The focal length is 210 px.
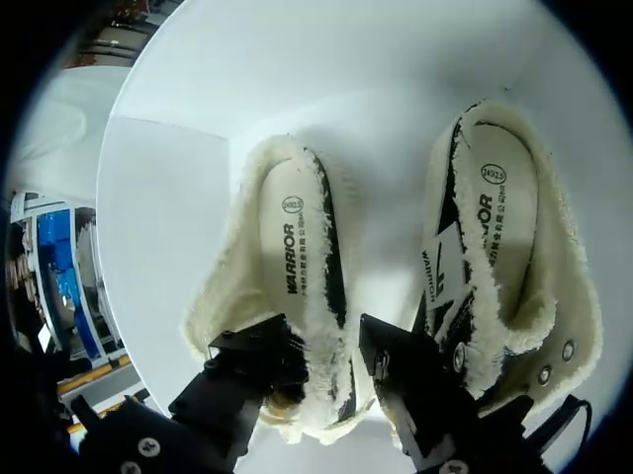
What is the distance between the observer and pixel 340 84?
0.126 metres

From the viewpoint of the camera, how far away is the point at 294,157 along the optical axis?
5.05 inches

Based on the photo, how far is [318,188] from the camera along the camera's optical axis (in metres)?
0.115

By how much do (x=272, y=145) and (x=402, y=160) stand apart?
9.1 centimetres

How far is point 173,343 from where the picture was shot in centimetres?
12.3

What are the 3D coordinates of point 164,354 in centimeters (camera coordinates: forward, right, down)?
(11.2, -12.9, 8.8)

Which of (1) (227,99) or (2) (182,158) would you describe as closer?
(1) (227,99)

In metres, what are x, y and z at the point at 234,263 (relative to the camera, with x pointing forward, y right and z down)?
(0.131, -0.062, 0.013)

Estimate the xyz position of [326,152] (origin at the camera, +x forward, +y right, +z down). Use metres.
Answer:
(0.151, 0.001, -0.072)

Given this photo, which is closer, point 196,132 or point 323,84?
point 323,84

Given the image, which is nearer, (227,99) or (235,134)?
(227,99)

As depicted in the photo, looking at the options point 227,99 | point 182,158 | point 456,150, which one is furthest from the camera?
point 182,158

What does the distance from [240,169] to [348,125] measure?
11.3cm

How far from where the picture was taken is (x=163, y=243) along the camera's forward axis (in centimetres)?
12.7

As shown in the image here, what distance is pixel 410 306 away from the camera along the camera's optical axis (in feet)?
0.468

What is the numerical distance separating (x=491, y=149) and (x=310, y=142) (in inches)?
5.27

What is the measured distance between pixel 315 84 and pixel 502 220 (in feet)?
0.527

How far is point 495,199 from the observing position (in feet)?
0.299

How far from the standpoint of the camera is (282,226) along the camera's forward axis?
0.148 metres

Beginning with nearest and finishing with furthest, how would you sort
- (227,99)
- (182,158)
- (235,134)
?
(227,99)
(182,158)
(235,134)

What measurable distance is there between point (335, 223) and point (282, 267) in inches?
2.44

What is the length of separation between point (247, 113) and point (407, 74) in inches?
5.43

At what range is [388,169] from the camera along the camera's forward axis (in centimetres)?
13.6
